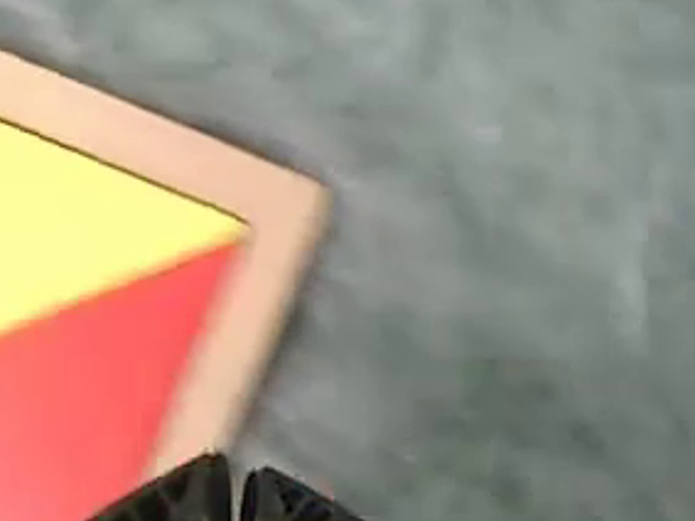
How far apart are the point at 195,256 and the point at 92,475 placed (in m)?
0.037

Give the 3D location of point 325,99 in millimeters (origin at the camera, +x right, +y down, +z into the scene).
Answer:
(-4, -26, 184)

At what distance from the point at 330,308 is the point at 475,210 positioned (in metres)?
0.029

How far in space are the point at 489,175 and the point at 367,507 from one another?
58 mm

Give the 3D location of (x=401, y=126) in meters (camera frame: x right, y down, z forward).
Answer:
(0.009, -0.022, 0.185)

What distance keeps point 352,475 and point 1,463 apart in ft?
0.182

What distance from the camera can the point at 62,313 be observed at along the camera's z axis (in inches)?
6.62

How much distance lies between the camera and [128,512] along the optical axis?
0.112 metres

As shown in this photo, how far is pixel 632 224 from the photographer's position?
18.7 centimetres

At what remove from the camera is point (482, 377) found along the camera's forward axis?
0.183 meters

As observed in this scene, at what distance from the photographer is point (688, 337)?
187mm

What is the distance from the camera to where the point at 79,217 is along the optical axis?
0.556 ft

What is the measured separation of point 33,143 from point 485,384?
0.082 meters

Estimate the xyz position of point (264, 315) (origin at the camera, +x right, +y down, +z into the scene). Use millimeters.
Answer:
(-13, 9, 171)

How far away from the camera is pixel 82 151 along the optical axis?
171 millimetres

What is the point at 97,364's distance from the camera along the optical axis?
6.62 inches

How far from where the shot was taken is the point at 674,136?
0.189 metres

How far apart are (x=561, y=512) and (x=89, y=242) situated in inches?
3.44
